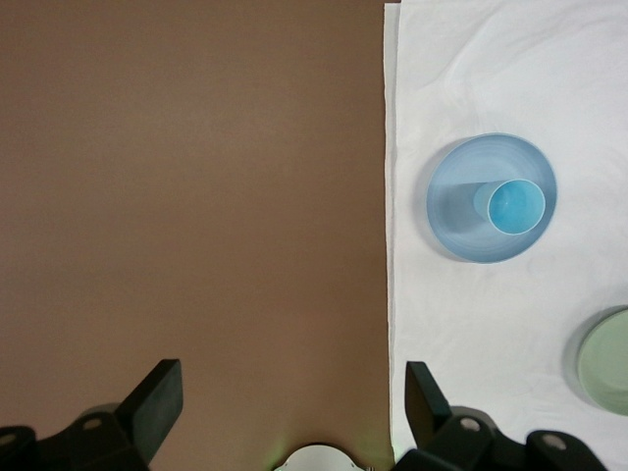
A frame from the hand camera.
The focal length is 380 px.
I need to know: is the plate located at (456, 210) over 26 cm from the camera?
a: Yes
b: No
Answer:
a
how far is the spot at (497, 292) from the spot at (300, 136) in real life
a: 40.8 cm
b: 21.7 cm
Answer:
a
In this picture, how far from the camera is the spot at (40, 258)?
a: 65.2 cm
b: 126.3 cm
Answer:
a
